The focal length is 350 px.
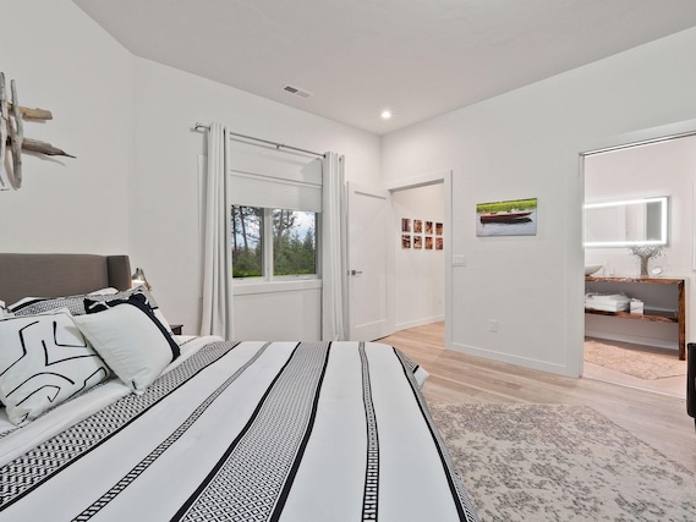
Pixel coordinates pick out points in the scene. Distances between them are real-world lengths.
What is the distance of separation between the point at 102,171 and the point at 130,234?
20.8 inches

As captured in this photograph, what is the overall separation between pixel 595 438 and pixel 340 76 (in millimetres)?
3411

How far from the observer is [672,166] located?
4261 millimetres

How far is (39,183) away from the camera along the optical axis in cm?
206

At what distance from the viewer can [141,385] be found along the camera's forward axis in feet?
4.37

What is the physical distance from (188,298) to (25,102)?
181 cm

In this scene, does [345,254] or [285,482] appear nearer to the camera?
[285,482]

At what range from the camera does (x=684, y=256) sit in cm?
420

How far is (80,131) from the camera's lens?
7.68ft

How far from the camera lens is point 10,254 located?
178 centimetres

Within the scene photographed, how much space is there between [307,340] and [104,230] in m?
2.39

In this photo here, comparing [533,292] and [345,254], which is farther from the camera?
[345,254]

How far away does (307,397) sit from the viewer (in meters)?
1.25

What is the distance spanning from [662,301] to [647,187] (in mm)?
1388

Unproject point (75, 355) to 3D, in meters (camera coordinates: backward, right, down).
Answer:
(-1.29, -1.03, 0.35)

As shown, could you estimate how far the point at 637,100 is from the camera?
2959 millimetres

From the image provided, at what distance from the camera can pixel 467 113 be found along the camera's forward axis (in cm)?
403

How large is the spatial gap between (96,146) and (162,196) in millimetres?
642

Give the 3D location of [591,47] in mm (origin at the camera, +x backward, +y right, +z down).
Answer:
(-2921, 1960, -1729)

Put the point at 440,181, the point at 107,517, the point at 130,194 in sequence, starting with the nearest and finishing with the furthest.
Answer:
1. the point at 107,517
2. the point at 130,194
3. the point at 440,181

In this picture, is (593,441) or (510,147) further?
(510,147)

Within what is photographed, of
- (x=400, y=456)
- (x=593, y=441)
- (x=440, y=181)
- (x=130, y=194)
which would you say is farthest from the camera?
(x=440, y=181)

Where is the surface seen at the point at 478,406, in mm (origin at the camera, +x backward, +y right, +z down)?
(-2650, 965, 1080)
